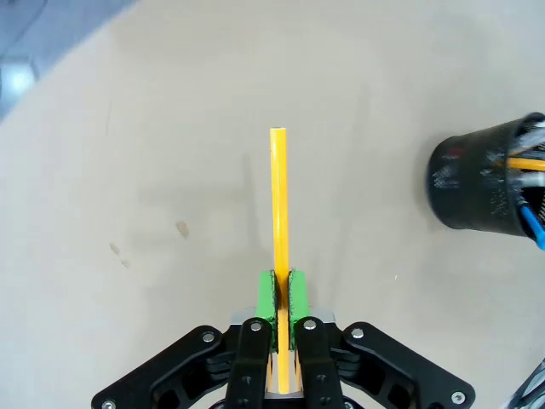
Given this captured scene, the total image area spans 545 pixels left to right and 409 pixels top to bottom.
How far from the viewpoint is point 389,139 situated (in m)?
0.225

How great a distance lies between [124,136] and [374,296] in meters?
0.231

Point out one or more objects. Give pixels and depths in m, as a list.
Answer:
- pen holder (486, 183): 0.155 m

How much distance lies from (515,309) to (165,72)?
40.4 centimetres

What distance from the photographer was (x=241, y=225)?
22.2cm

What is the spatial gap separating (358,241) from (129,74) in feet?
0.729

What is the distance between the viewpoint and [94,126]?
0.211m

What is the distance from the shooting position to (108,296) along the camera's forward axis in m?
0.218

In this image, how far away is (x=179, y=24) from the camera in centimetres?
21.0

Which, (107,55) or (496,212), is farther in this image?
(107,55)

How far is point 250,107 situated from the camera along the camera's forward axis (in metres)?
0.218

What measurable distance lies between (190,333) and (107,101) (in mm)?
197

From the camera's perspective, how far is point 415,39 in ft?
0.728

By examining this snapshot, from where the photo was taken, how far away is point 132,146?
0.214 meters

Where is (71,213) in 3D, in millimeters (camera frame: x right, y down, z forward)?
(-163, 4, 213)

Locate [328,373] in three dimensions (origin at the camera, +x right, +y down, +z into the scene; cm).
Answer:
(1.6, 4.7, 7.9)

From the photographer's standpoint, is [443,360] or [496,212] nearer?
[496,212]

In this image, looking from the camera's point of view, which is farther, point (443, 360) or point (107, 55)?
point (443, 360)
